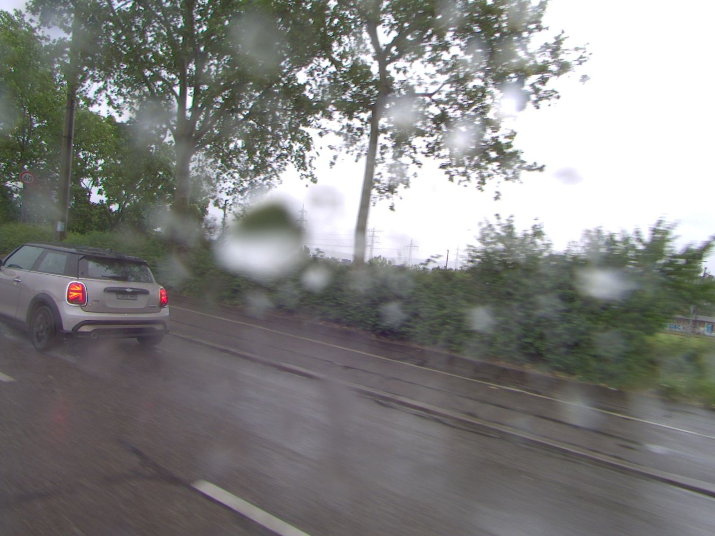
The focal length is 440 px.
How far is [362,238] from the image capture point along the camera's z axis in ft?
41.3

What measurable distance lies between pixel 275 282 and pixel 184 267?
4233mm

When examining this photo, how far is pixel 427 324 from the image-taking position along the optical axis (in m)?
10.1

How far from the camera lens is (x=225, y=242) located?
15.7 metres

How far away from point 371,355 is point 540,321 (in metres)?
3.52

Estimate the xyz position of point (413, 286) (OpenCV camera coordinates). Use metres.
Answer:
(1.38, 0.45, 10.76)

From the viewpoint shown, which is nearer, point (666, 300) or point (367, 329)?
point (666, 300)

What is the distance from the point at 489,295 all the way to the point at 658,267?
3.34 m

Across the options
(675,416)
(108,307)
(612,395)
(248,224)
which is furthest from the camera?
(248,224)

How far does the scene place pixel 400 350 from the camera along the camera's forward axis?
9608 mm

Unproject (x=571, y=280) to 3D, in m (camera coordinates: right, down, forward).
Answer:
(4.31, 0.25, 8.78)

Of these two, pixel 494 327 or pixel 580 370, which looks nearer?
pixel 580 370

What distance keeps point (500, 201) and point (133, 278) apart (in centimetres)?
971

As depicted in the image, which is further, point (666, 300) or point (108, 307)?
point (666, 300)

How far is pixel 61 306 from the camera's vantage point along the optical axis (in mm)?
5688

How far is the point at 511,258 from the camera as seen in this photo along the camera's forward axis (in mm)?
9955

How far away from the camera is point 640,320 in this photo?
8.28 metres

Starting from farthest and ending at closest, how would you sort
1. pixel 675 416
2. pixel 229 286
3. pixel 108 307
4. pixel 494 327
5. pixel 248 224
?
pixel 248 224 → pixel 229 286 → pixel 494 327 → pixel 675 416 → pixel 108 307

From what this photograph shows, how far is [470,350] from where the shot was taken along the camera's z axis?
975cm

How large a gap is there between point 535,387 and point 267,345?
491 centimetres

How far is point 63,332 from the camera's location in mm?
5518

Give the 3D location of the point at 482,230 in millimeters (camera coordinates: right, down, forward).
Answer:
(3046, -874, 10682)

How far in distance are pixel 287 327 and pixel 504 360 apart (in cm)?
513
